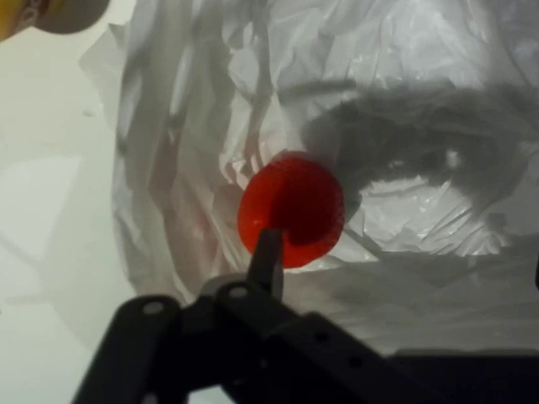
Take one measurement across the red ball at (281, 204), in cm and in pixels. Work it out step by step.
Real span ≈ 4.1 cm
Opposite edges: (245, 189), (341, 230)
Span in pixels = √((341 - 245)² + (230 - 189)²) = 104 px
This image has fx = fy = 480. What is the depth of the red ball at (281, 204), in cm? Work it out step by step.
Distance = focal length · real span / span in pixels = 480 · 4.1 / 104 = 18.9 cm
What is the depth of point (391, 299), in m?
0.219
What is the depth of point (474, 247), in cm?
21.1
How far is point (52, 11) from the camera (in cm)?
18.1
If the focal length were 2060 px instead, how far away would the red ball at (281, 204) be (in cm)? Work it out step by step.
Distance = focal length · real span / span in pixels = 2060 · 4.1 / 104 = 81.2 cm
